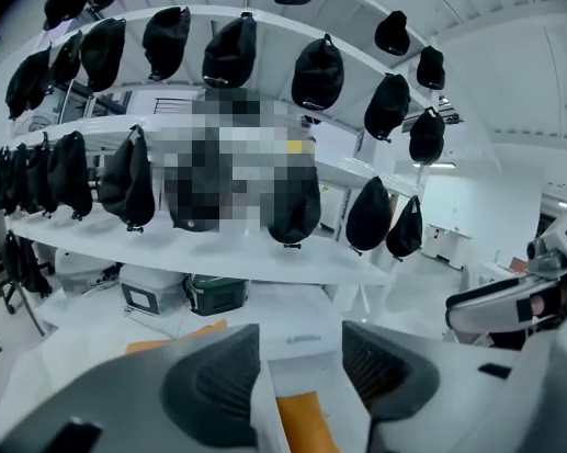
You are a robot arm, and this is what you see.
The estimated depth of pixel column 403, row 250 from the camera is 23.1 in.
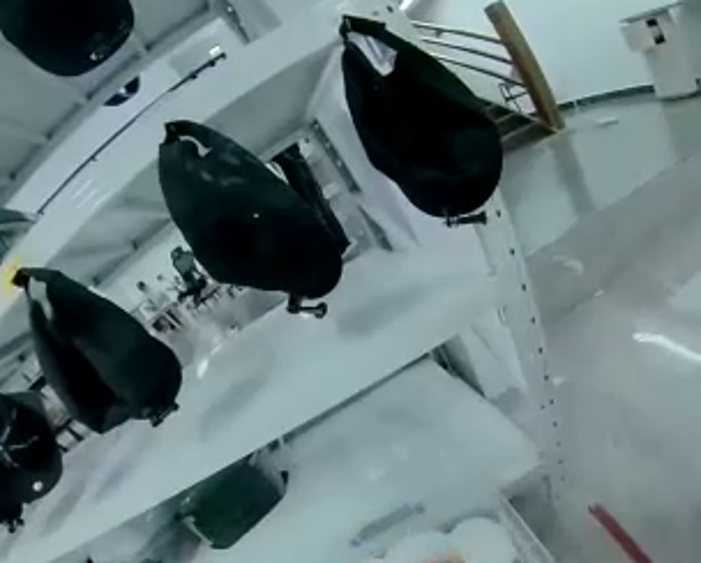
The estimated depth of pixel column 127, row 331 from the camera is 15.0 in.
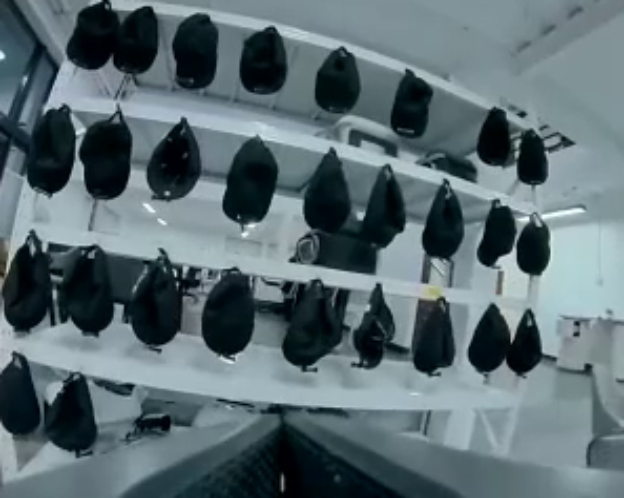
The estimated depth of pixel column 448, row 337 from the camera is 41.3 in.
